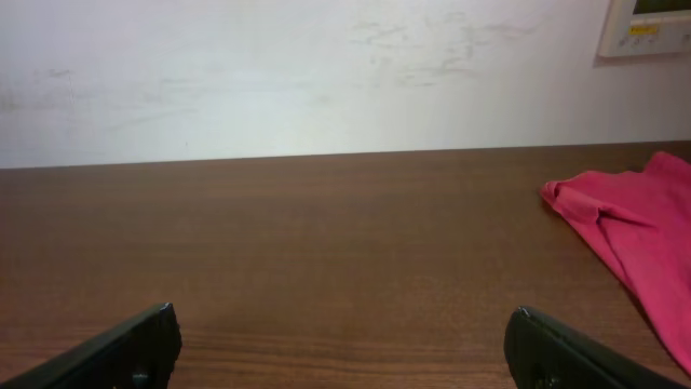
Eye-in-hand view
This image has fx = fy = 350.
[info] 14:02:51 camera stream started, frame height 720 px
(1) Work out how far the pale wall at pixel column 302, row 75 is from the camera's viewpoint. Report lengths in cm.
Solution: about 57.6 cm
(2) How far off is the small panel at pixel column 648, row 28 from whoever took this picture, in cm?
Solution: about 51.0 cm
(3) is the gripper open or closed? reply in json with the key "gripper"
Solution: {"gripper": "open"}
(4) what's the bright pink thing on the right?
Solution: it's a piece of pink cloth.
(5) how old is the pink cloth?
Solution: can't tell from the photo
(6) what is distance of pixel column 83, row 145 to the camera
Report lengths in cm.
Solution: about 65.5 cm
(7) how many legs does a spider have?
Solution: eight legs
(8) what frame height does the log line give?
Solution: 720 px
